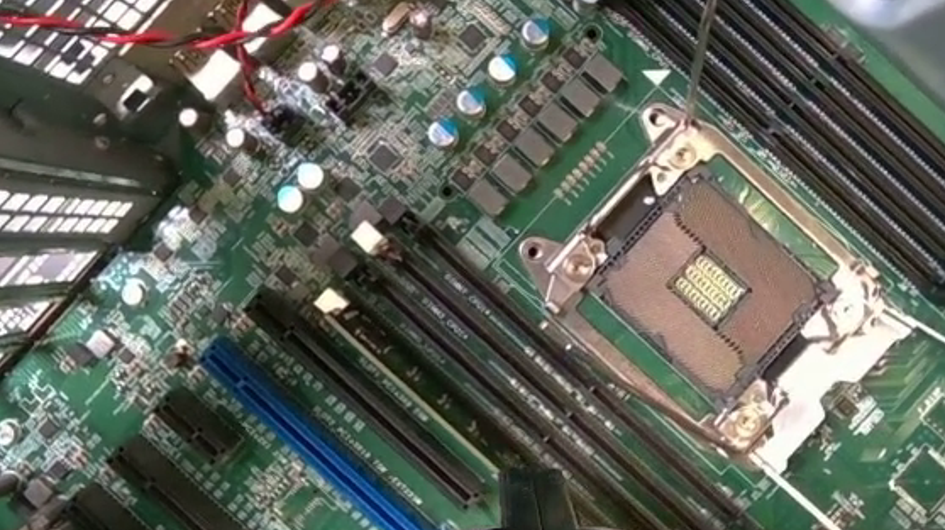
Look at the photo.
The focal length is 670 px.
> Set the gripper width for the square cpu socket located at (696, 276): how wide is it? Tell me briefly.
About 2.4 inches, judging by the image.
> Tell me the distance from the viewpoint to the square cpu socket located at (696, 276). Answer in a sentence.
I'd say 8.2 inches.
